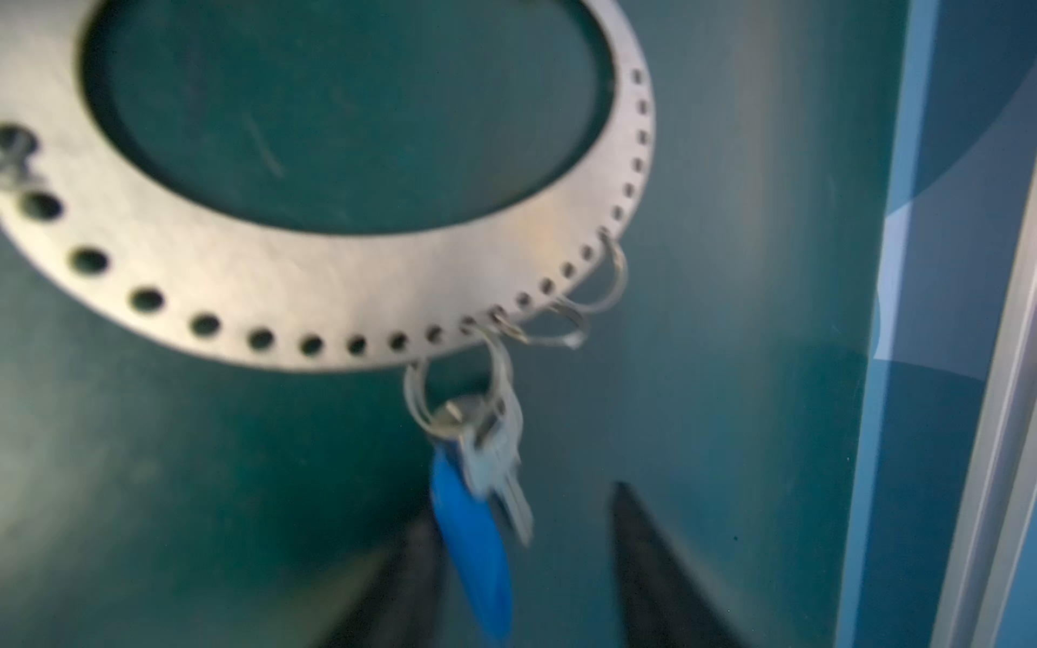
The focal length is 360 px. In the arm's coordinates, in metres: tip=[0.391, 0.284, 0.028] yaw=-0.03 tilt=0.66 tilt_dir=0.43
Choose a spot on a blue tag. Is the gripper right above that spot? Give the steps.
Blue tag: pixel (462, 509)
Spot straight below the gripper: (517, 504)
Offset right in the image ≈ -0.017 m
Offset up in the image ≈ 0.008 m
Image right, in the arm's axes = (cos(yaw), sin(yaw)) = (cos(-0.03), sin(-0.03)) = (1.000, -0.030)
Image up, in the arm's axes = (-sin(yaw), cos(yaw)) = (0.030, 1.000)
Move = offset right × image right + offset up × image up = -0.017 × (1.000, -0.030) + 0.008 × (0.030, 1.000) = (-0.017, 0.009) m
Target = tip + move = (0.391, 0.284) + (-0.017, 0.009) = (0.374, 0.293) m
Distance to move = √((-0.017)² + 0.009²) = 0.019 m
Lined up (within 0.02 m)? 0.019 < 0.02, so yes
